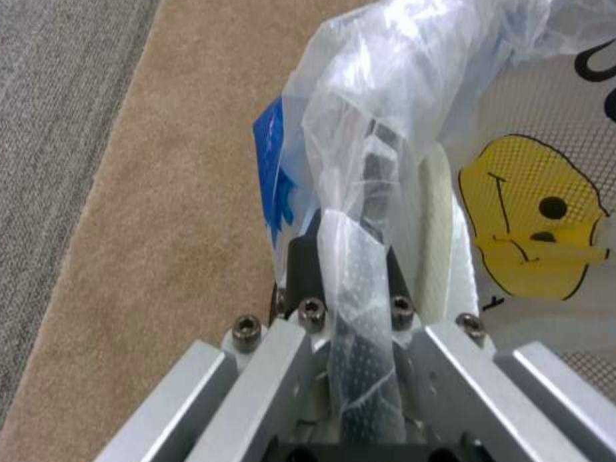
### Does the camera see pixel (456, 245) from a shorter distance than pixel (96, 383)?
Yep.

### How far are pixel (293, 349) and pixel (136, 245) from each other?
38.2 cm or so.

### Between pixel (439, 55) and pixel (456, 245), how far is it?
Somewhere around 5.7 cm.

